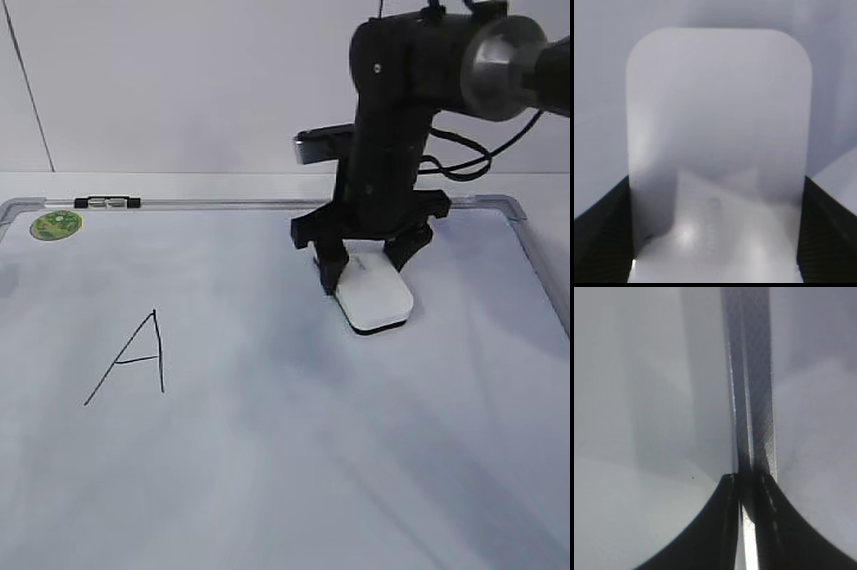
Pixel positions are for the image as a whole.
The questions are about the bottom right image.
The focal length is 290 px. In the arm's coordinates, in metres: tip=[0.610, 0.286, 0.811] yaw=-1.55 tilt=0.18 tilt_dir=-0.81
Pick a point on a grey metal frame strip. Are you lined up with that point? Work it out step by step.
Grey metal frame strip: at (750, 375)
Going straight down, the gripper lands at: (747, 501)
Error right in the picture ≈ 0.001 m
Error up in the picture ≈ 0.052 m
Picture right, in the arm's axes = (cos(yaw), sin(yaw)) = (cos(-1.55), sin(-1.55)) = (0.021, -1.000)
Picture up, in the arm's axes = (-sin(yaw), cos(yaw)) = (1.000, 0.021)
Move = error right * picture right + error up * picture up = 0.001 * (0.021, -1.000) + 0.052 * (1.000, 0.021) = (0.052, 0.000) m
Target = tip + move = (0.610, 0.286) + (0.052, 0.000) = (0.662, 0.286) m
Distance to move = sqrt(0.052^2 + 0.000^2) = 0.052 m
Lined up (within 0.02 m)? 0.052 >= 0.02, so no
